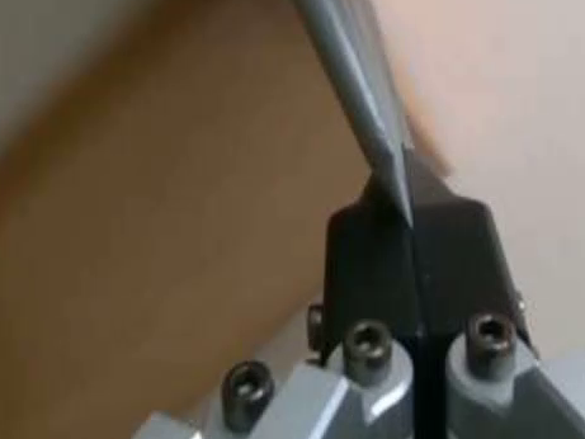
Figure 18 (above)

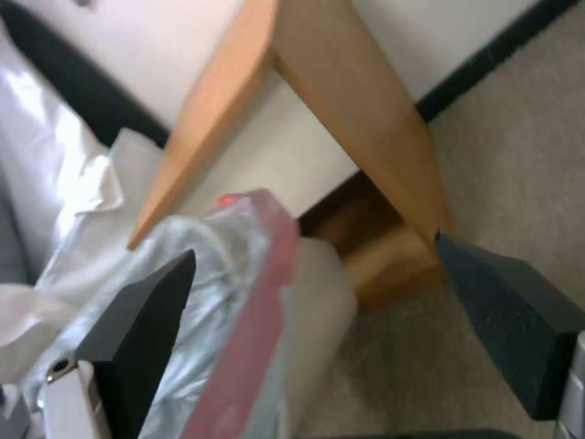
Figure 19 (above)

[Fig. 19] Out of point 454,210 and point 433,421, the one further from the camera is point 454,210.
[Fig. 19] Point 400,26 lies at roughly 57.3 centimeters from the camera.
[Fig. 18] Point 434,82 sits 43.0 centimeters from the camera.
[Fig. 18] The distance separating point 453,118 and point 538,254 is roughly 9.0 centimeters.
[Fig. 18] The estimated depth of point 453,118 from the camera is 42.5 centimeters.
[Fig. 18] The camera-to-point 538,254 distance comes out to 40.0 centimeters.
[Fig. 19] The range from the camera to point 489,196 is 51.8 centimeters.
